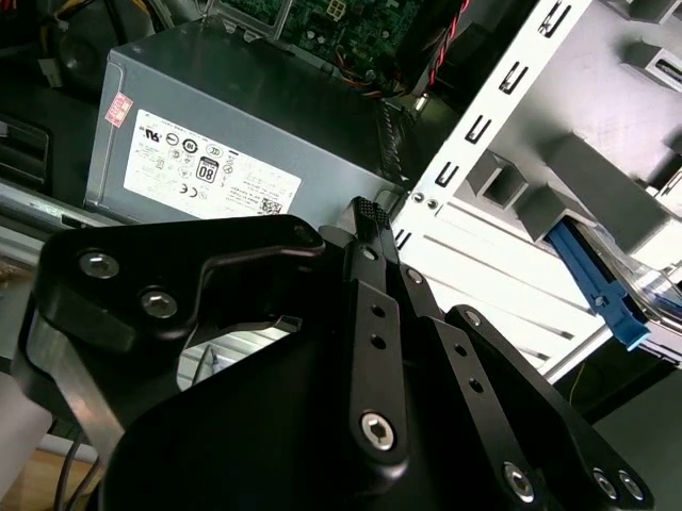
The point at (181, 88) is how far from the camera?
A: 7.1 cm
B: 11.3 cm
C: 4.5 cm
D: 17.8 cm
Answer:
D
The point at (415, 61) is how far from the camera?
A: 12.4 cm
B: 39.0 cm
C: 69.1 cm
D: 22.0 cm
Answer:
D
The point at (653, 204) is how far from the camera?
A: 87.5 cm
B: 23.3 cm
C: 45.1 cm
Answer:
B
